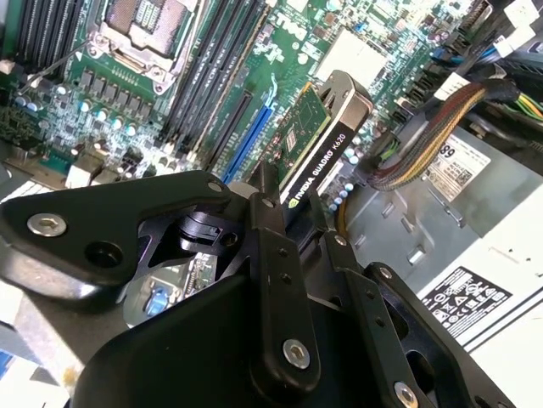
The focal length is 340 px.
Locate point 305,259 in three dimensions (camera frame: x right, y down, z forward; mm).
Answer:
(14, 22, 132)

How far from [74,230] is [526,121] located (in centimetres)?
29.4

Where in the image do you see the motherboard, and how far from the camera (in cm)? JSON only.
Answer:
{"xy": [109, 94], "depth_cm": 28.0}

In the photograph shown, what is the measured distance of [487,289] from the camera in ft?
0.709

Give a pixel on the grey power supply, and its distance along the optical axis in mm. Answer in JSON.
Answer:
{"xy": [475, 212], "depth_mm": 208}

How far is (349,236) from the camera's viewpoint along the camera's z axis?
31.7 cm

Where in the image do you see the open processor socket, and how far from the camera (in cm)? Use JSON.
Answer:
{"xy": [141, 25], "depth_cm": 25.9}

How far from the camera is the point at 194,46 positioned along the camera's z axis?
26.8 centimetres

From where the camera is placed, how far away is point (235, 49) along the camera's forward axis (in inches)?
10.65

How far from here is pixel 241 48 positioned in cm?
27.0

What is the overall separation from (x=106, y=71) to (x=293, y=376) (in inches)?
11.60

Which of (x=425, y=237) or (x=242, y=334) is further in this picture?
(x=425, y=237)

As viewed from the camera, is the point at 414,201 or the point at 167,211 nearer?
the point at 167,211

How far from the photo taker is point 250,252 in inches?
3.76

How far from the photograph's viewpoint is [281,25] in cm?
26.4

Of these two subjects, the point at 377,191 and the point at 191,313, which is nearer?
the point at 191,313

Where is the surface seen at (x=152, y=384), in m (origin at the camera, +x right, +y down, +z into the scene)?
(-0.019, 0.029, 0.053)

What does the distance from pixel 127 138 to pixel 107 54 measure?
0.071 meters

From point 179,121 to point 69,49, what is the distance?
0.329 feet

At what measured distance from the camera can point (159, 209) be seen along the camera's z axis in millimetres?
86

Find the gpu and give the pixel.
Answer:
[322,141]
